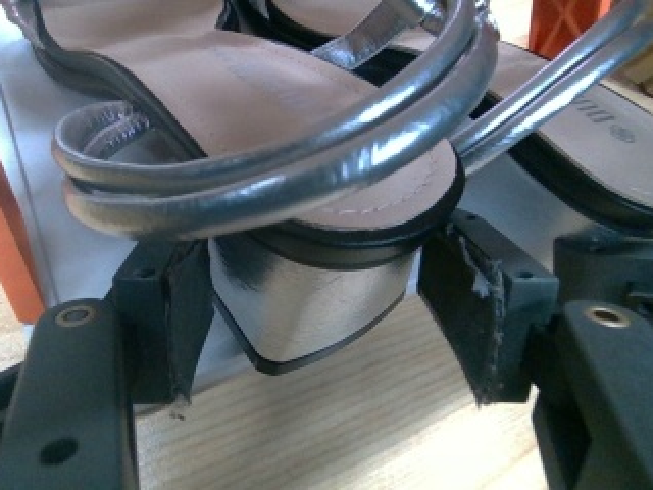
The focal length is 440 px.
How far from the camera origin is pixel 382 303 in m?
0.093

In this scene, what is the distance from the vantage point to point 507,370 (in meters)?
0.072

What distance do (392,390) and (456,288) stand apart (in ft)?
0.218

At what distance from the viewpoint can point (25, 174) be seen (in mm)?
129

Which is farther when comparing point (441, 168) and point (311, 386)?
point (311, 386)

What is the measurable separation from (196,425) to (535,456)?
0.341ft

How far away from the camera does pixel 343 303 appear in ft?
0.273

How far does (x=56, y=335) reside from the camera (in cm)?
6.2

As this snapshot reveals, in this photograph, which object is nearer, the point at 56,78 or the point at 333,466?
the point at 333,466

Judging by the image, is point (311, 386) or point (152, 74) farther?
point (311, 386)

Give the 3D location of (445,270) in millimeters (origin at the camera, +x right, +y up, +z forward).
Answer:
(23, -5, 89)

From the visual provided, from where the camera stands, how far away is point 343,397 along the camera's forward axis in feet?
0.446

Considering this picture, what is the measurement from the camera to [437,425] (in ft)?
0.456

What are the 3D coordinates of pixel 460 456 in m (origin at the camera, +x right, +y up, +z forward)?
(0.040, -0.063, 0.136)

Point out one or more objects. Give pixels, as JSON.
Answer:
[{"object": "metallic silver strappy sandal", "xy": [282, 143]}]

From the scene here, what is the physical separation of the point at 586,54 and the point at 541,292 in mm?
62

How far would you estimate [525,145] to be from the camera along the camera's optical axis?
12.3 centimetres
